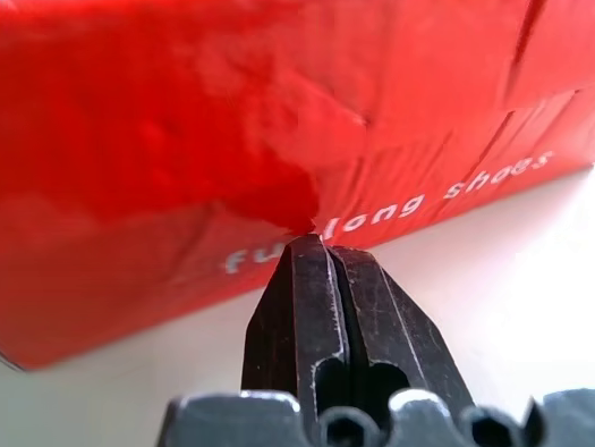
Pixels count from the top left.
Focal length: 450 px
<question>Estimate how far the spot at pixel (530, 108) lies from the spot at pixel (422, 213) in the physical scene. Use cm. Digits only.</question>
<answer>4.0</answer>
<question>How much farther than the spot at pixel (135, 119) is the spot at pixel (401, 191) from the camera? Use cm. Digits only.</question>
<answer>5.0</answer>
<question>What's the distance between the spot at pixel (11, 283) and the spot at pixel (294, 328)? Use cm. Digits only.</question>
<answer>5.1</answer>
<question>Estimate the distance that separates the spot at pixel (418, 59) and the spot at pixel (135, 119). Use cm. Digits only.</question>
<answer>4.9</answer>
